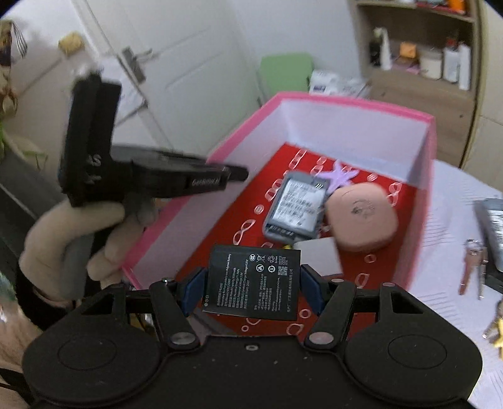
[request] I'm curious, is the black battery pack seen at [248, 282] narrower than 7.6cm?
A. Yes
B. No
[reply] A
[request] Looking from the black battery pack in the image, is the small battery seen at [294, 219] up or down?
A. up
B. down
[reply] A
[request] If the small battery stays put, does the black battery pack need a nudge closer to the camera or farther from the camera to meet it?
A. closer
B. farther
[reply] B
